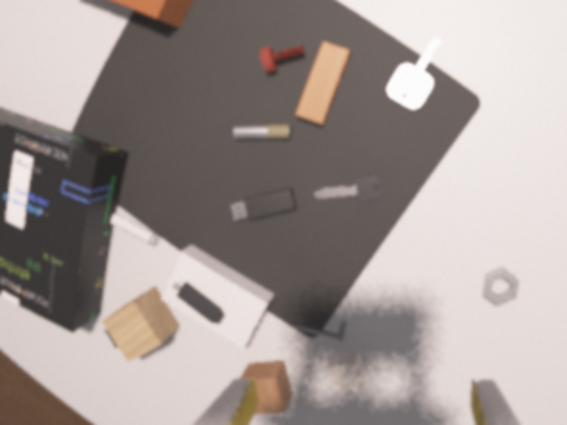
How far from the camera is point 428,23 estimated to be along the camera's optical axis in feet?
1.116

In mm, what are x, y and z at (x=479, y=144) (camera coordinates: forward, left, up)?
(346, -144, 53)

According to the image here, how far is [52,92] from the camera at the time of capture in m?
0.422

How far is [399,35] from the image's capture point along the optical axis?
34.7 centimetres

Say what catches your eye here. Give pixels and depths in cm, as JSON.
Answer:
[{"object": "block", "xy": [322, 83], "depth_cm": 35.3}, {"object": "cube", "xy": [347, 372], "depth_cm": 37.6}, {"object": "plug", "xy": [198, 301], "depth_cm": 38.6}, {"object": "nut", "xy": [506, 293], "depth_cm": 35.3}, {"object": "battery", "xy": [263, 131], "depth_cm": 37.1}, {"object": "hex key", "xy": [320, 332], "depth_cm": 39.6}]

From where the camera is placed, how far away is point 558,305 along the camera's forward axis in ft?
1.151

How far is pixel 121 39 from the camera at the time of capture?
0.398 meters

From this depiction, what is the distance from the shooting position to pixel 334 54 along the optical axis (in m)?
0.347

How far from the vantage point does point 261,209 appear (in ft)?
1.258

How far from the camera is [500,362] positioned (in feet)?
1.215
